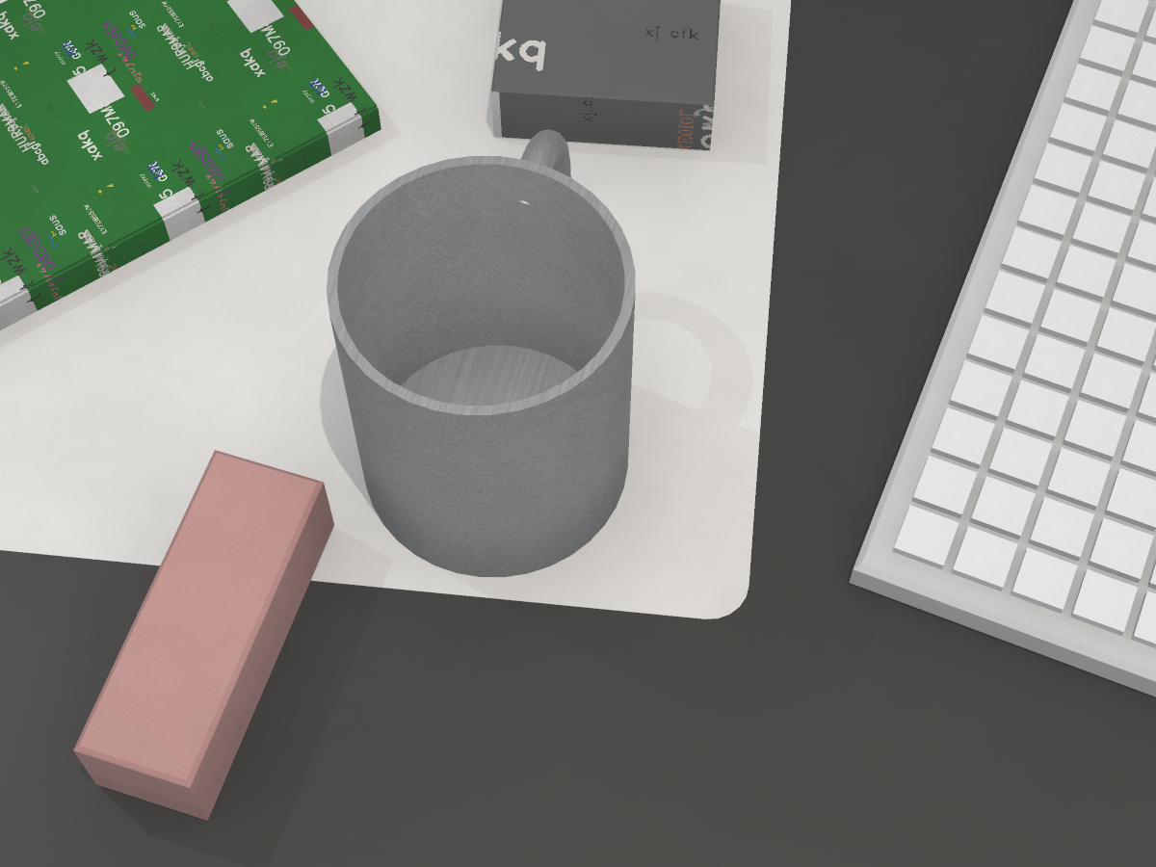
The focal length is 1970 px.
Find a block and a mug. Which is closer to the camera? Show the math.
Block: pixel (207, 636), depth ≈ 57.6 cm
Mug: pixel (487, 329), depth ≈ 64.9 cm
Compare the depths: 57.6 < 64.9
Answer: block
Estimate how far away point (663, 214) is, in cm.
68.8
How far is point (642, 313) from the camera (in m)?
0.668
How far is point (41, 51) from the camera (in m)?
0.707
